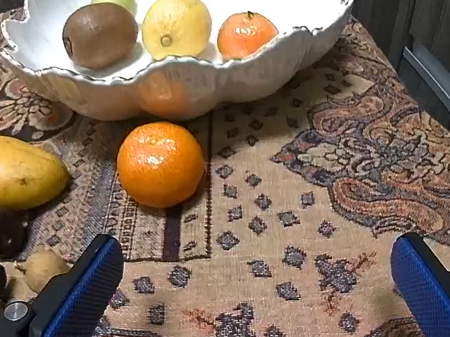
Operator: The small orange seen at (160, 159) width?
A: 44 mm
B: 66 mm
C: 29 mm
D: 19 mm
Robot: A
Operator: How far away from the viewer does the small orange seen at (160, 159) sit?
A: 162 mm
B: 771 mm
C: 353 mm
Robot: A
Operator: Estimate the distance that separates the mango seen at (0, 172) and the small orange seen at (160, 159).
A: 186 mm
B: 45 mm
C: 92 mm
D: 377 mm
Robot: C
